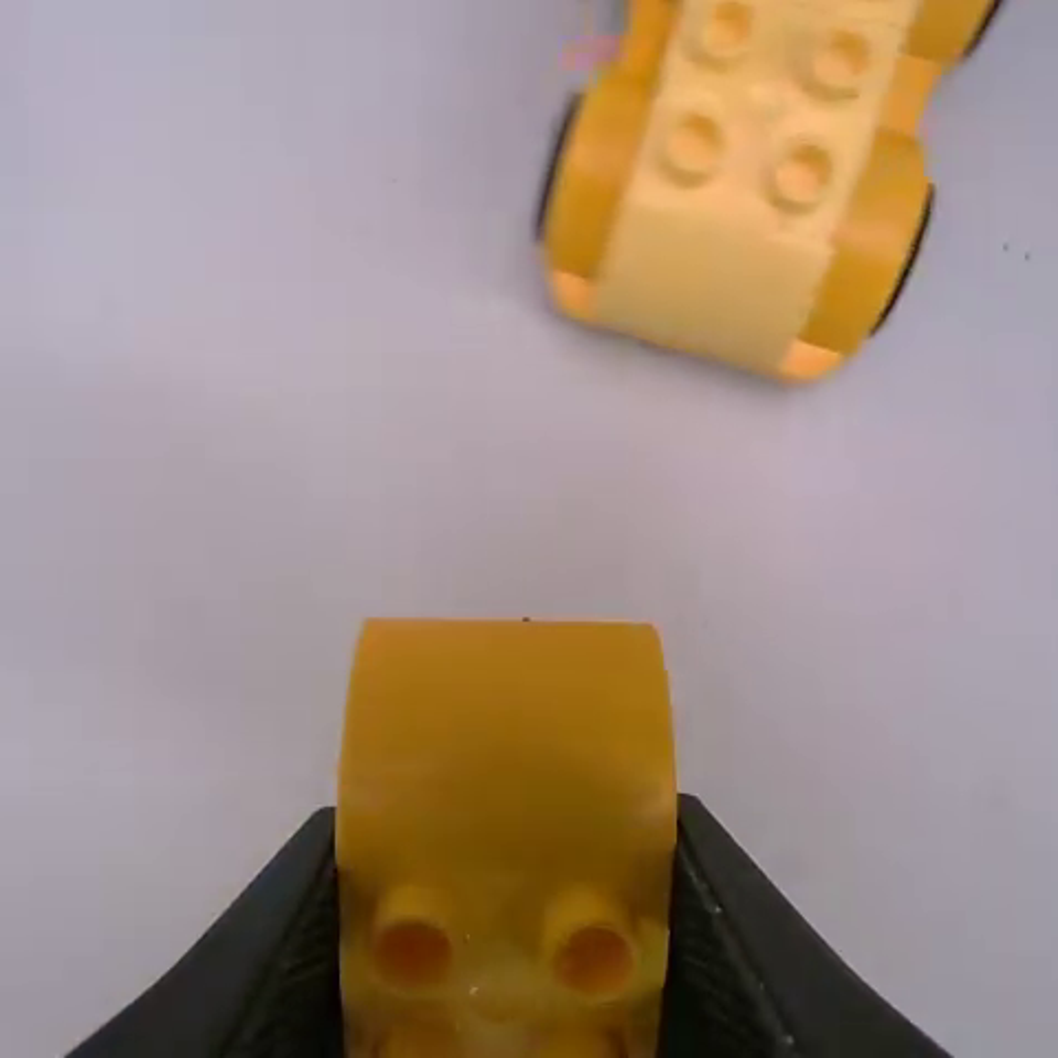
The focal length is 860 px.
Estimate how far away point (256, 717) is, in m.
0.178
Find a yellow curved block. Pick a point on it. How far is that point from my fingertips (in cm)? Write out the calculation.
Where the fingertips would meet: at (510, 849), depth ≈ 9.5 cm
Yellow curved block: at (503, 816), depth ≈ 8.0 cm
Forward = object depth - fingertip depth = 8.0 - 9.5 = -1.5 cm
Right of the fingertips ≈ -0.1 cm
Down from the fingertips ≈ -0.8 cm
Straight-line distance = sqrt(forward^2 + right^2 + down^2) = sqrt((-1.5)^2 + (-0.1)^2 + (-0.8)^2) = 1.7 cm
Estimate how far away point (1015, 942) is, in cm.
16.3
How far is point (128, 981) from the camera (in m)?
0.188
